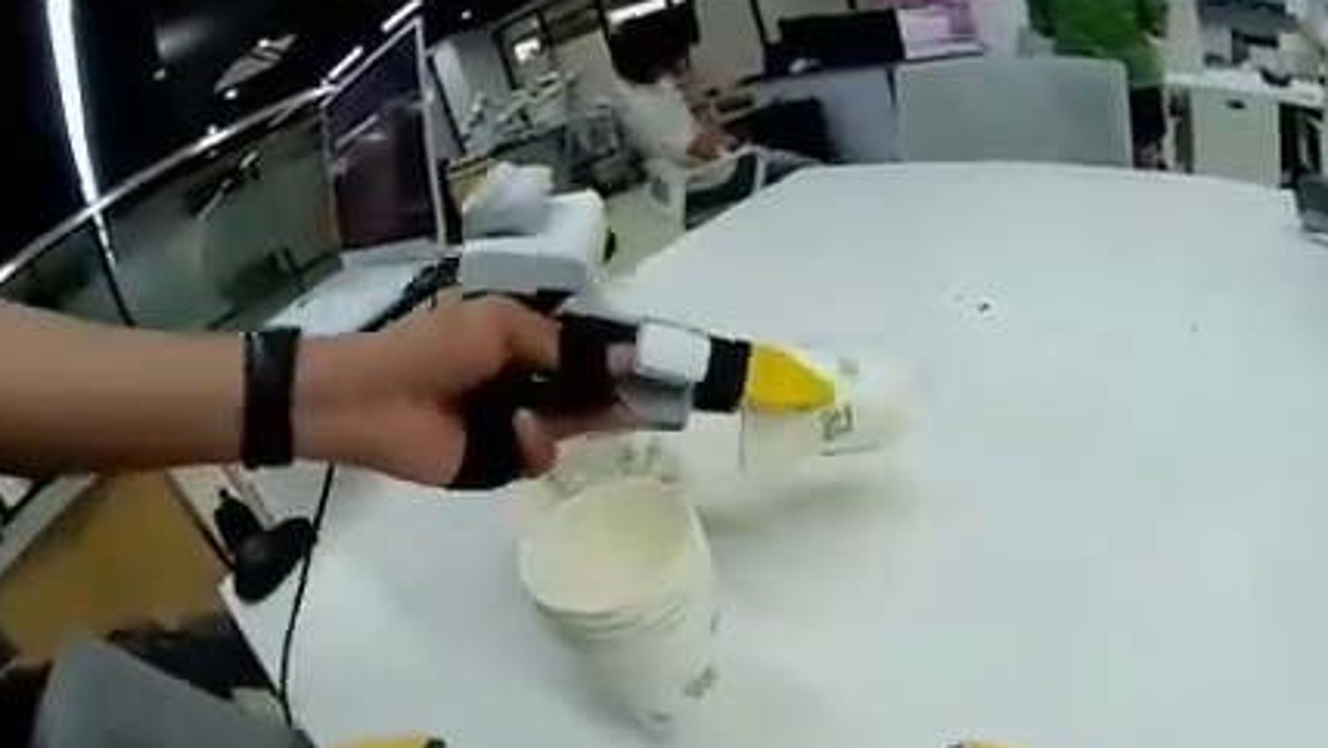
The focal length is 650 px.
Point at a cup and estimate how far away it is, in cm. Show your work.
Location: (619, 560)
Edges: (574, 498), (710, 691)
Apparent size = √((710 - 574)² + (691 - 498)²) = 236 px
True size ≈ 10.4 cm
Distance = focal length · true size / apparent size = 650 · 10.4 / 236 = 28.6 cm
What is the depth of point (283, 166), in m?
4.696
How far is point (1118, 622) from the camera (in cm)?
26.3
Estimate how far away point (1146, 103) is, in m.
1.682
